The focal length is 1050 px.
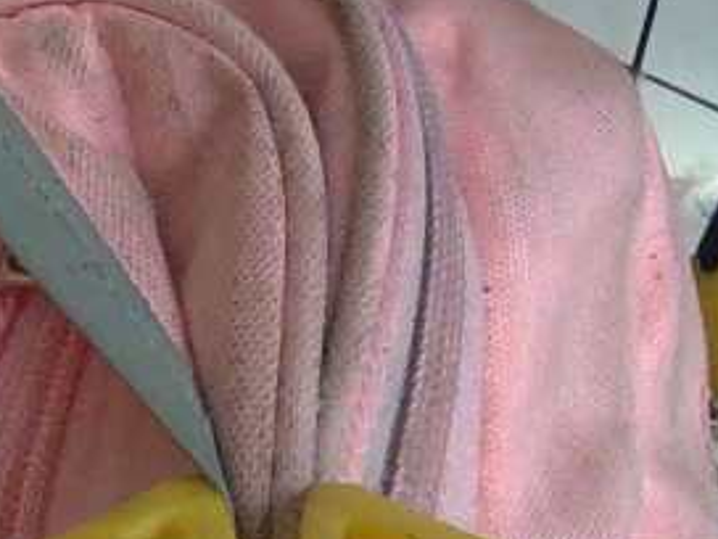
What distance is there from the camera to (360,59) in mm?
114

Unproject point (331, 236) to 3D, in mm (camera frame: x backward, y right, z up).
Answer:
(-103, -3, 3)

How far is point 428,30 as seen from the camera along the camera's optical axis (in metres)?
0.13

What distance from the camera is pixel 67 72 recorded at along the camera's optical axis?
0.367 feet

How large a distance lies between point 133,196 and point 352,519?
0.04 m

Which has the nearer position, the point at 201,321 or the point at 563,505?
the point at 201,321

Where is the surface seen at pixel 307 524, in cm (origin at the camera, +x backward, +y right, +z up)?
(-8.3, -0.4, -2.0)

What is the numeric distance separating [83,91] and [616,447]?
0.07 metres

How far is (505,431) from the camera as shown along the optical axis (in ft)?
0.38

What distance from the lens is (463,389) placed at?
0.359ft

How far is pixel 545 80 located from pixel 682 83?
1.188ft

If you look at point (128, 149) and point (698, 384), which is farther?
point (698, 384)

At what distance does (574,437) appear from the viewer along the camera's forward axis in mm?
123

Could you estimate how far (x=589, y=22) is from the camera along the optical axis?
1.575ft

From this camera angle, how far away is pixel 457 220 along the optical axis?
0.12 metres

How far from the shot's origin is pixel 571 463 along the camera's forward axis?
0.12 m

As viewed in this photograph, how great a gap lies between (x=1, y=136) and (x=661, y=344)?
0.09m

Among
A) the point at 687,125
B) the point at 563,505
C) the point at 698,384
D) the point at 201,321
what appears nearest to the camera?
the point at 201,321

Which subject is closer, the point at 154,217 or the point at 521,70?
the point at 154,217

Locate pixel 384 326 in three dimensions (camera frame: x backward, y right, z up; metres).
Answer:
(-0.100, 0.002, -0.005)

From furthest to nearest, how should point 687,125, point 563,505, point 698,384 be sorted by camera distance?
point 687,125 > point 698,384 > point 563,505

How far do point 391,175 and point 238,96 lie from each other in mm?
18

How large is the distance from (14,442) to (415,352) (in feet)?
0.16
